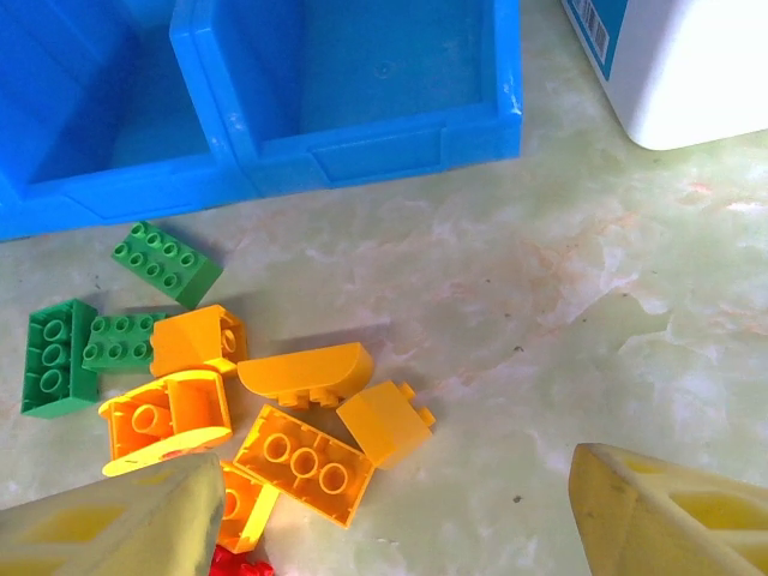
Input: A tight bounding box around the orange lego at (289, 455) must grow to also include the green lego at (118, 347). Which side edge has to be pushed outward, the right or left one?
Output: Left.
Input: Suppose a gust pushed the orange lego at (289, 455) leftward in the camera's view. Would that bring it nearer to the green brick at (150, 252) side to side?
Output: Yes.
